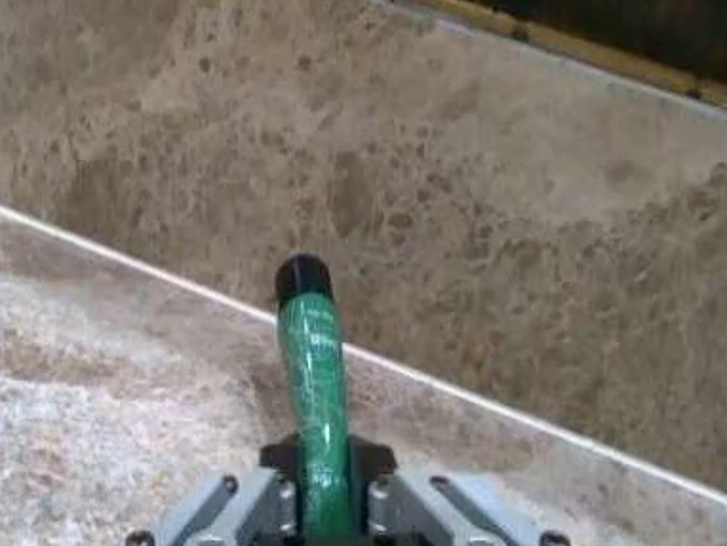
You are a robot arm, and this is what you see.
Question: Quick check: how far is the spot at 480,196 from point 107,408 (inches)? Roughly is fine. Number only.
Answer: 7

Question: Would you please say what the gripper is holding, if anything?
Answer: A green, tube-like object with a black end

Question: which of the spot at 480,196 and point 107,408 does the camera see from farther away
Answer: spot at 480,196

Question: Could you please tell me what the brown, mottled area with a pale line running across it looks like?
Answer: A stone or tile surface

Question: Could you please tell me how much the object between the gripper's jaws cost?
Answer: I'm sorry, but I can't tell its price from the photo.

